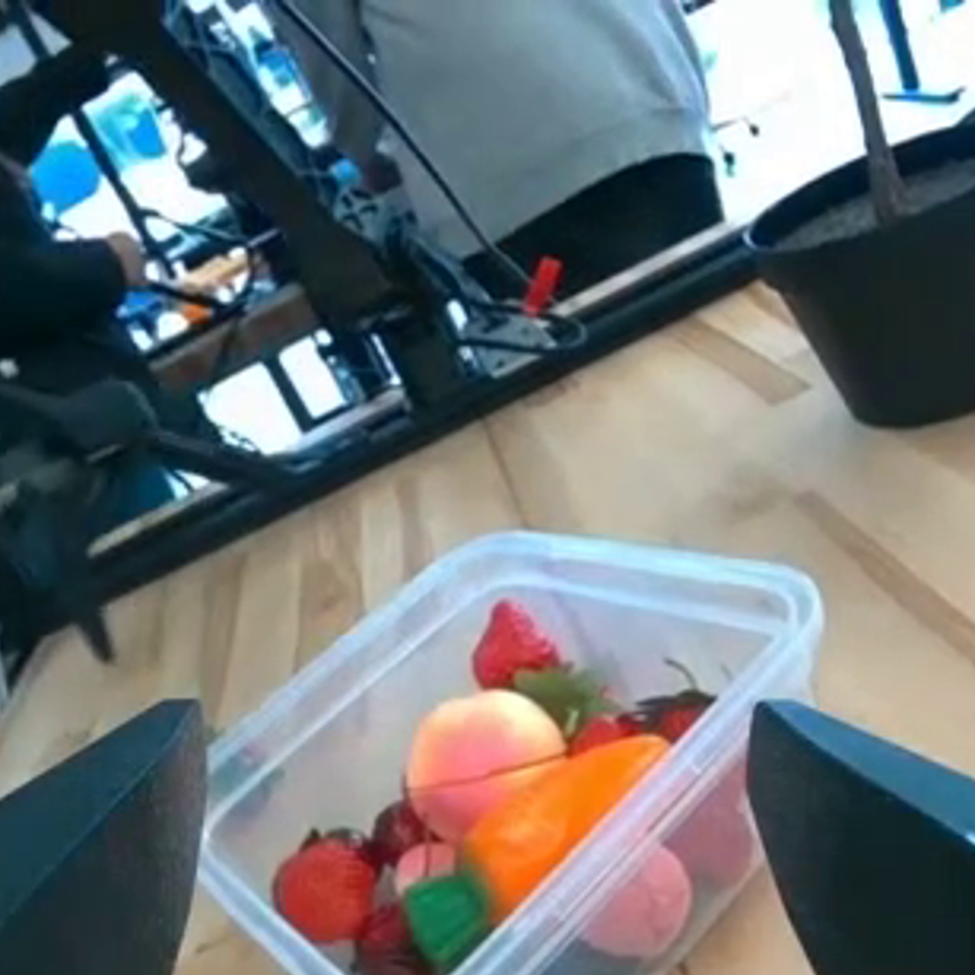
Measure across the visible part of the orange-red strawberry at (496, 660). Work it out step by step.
Actual span ≈ 2.9 cm
Endpoints: (475, 679), (535, 627)
Span in the image = √((535 − 475)² + (679 − 627)²) = 79 px
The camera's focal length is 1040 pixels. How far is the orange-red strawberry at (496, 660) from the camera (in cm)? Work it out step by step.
Depth = focal length × actual span ÷ span in the image = 1040 × 2.9 ÷ 79 = 38.2 cm
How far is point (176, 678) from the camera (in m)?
0.613
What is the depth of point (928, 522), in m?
0.403
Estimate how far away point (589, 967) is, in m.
0.257
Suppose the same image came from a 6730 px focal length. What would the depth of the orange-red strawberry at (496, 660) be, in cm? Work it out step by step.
Depth = focal length × actual span ÷ span in the image = 6730 × 2.9 ÷ 79 = 247.1 cm
